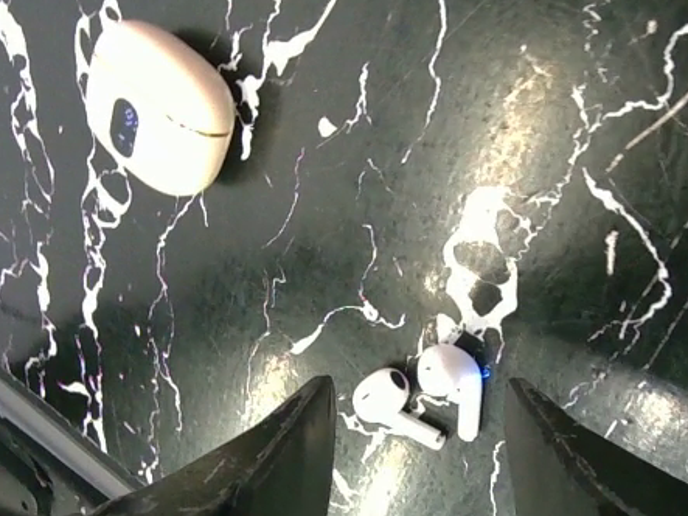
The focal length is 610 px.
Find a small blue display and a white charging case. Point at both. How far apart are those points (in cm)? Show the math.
Small blue display: at (125, 123), depth: about 18.9 cm
White charging case: at (159, 106), depth: about 18.1 cm
Offset in the image plane: about 1.5 cm
Depth offset = 18.9 - 18.1 = 0.8 cm
Straight-line distance = sqrt(offset in the image plane^2 + depth offset^2) = sqrt(1.5^2 + 0.8^2) = 1.7 cm
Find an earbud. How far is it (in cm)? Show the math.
Location: (449, 372)
Opposite edges: (428, 348), (479, 414)
Apparent size = sqrt((479 - 428)^2 + (414 - 348)^2) = 83 px
True size: about 2.5 cm
Distance = focal length * true size / apparent size = 610 * 2.5 / 83 = 18.4 cm
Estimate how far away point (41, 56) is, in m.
0.235
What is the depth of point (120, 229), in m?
0.242
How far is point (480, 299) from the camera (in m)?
0.175
